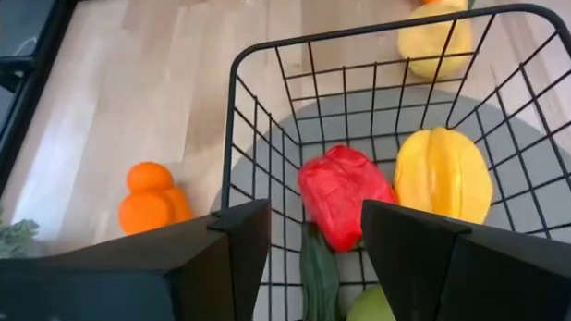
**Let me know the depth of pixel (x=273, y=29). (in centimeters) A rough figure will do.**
Around 42 centimeters.

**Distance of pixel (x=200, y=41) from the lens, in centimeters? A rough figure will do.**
Roughly 44 centimeters.

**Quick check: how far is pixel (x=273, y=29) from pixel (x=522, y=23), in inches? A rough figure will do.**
About 12 inches.

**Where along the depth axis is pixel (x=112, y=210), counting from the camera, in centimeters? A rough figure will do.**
I'd estimate 35 centimeters.

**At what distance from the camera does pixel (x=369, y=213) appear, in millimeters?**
Looks like 104 millimeters.

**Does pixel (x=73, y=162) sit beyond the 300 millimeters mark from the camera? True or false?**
True.

